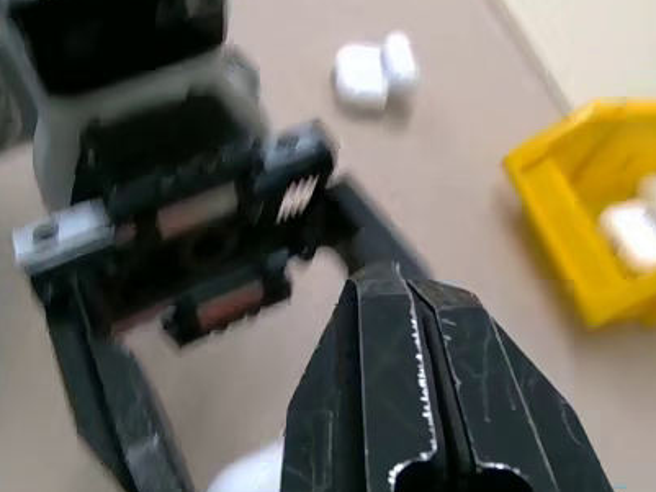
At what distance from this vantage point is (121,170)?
0.453 feet

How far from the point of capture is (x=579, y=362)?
33.8 centimetres

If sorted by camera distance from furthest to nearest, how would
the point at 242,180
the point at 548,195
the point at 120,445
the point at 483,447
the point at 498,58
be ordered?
1. the point at 498,58
2. the point at 548,195
3. the point at 242,180
4. the point at 120,445
5. the point at 483,447

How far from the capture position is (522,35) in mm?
523

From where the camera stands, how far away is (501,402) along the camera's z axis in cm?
6.5

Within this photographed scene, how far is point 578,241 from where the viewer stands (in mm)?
336

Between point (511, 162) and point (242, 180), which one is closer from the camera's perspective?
point (242, 180)

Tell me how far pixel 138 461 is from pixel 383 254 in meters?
0.067

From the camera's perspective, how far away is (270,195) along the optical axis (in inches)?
5.84

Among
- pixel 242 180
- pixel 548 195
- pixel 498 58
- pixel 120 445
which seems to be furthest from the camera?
pixel 498 58

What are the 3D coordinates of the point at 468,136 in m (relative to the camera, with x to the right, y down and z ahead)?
(0.093, -0.073, 0.426)

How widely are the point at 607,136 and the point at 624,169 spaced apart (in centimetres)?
4.3

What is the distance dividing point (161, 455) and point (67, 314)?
0.129ft

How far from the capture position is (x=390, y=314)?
2.97 inches

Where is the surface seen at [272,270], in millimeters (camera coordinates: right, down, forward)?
(-14, 6, 163)

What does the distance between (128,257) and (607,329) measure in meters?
0.295

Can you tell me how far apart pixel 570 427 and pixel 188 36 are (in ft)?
0.317

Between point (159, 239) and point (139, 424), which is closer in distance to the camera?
point (139, 424)

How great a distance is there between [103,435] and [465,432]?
83mm

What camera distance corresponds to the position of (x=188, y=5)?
4.54 inches

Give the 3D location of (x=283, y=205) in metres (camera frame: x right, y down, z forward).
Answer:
(-0.010, -0.010, 0.155)

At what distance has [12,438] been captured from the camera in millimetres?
253

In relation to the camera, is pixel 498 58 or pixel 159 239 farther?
pixel 498 58
